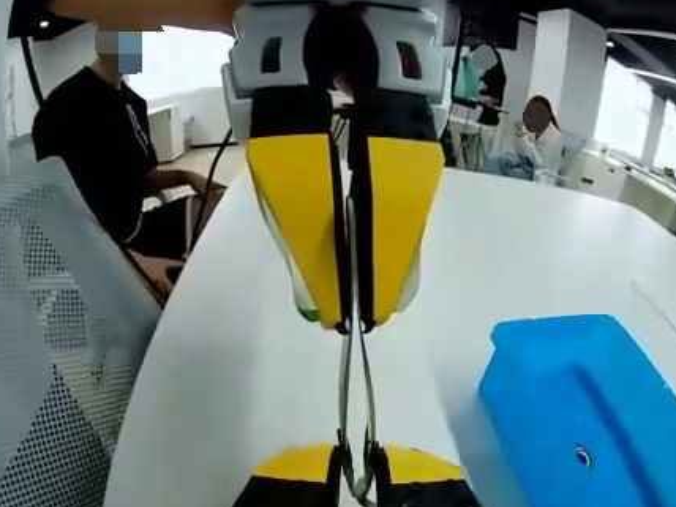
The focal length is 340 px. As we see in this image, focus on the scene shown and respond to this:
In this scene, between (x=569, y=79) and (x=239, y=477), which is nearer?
(x=239, y=477)

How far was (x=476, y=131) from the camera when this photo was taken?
207.8cm

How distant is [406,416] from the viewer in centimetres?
17.9

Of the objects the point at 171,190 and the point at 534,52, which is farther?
the point at 534,52

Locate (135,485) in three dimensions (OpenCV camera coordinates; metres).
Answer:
(-0.114, 0.119, 0.122)

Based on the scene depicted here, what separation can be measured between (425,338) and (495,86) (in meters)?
2.21

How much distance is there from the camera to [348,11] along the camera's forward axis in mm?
114

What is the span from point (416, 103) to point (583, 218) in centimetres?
66.0

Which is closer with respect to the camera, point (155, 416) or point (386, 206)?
point (386, 206)

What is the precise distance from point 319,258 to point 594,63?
483.2 centimetres

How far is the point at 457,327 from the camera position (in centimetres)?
25.2

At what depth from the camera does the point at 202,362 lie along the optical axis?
207mm

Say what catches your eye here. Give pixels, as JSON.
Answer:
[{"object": "thin silver metal tweezers", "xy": [354, 383]}]

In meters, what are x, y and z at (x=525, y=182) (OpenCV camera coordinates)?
(0.462, -0.192, 0.731)

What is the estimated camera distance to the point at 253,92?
8.9 cm

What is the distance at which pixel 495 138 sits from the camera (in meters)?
2.14

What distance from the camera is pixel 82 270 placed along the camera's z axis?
0.643ft

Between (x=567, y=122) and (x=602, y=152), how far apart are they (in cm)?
76.9
